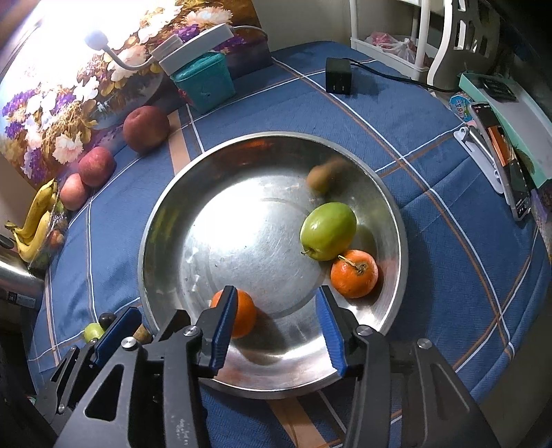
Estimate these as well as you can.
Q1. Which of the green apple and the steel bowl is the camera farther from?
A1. the steel bowl

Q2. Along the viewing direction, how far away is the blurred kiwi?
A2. 7.6 inches

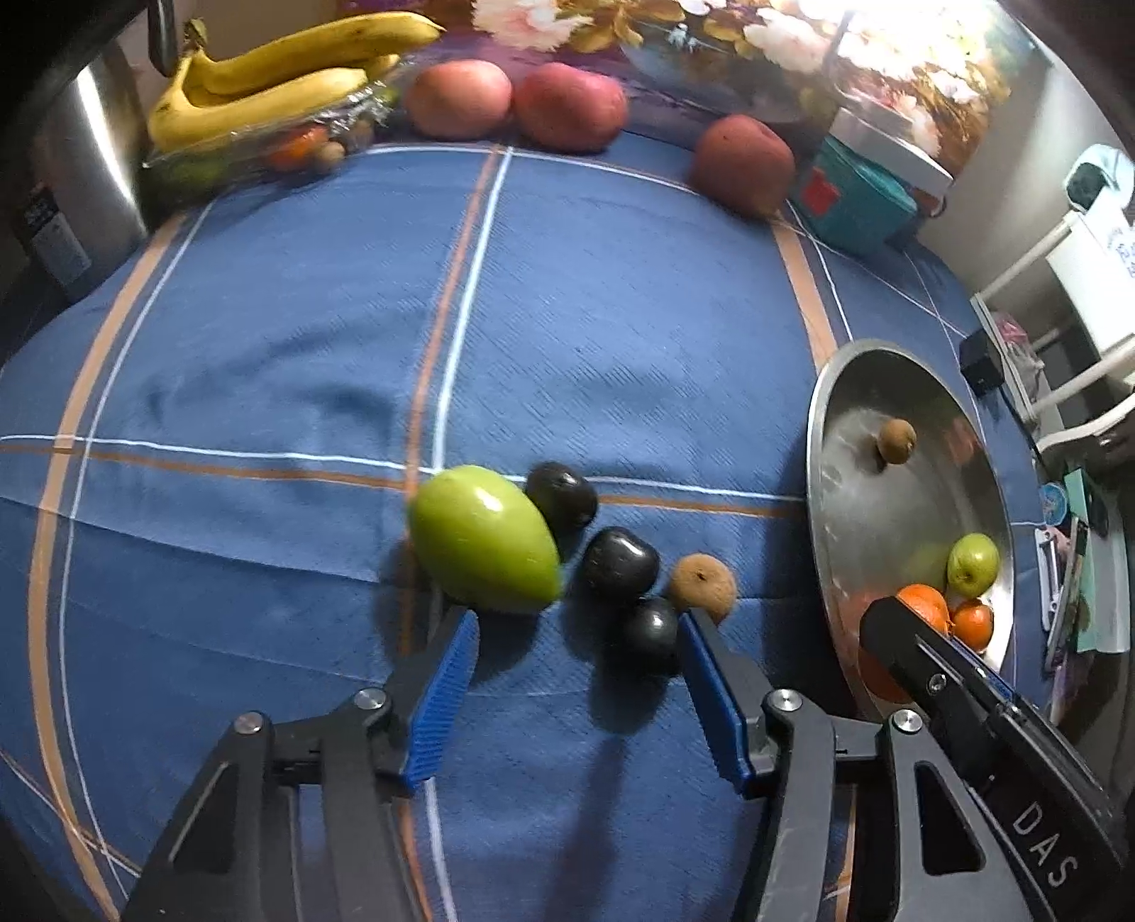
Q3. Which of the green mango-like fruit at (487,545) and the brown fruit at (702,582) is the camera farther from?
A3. the brown fruit

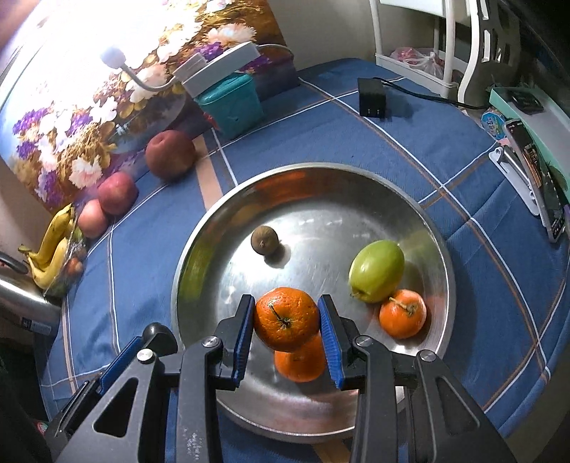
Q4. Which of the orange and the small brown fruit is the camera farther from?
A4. the small brown fruit

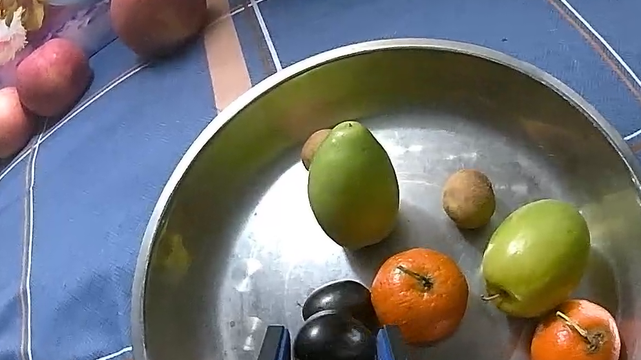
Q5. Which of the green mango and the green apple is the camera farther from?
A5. the green mango

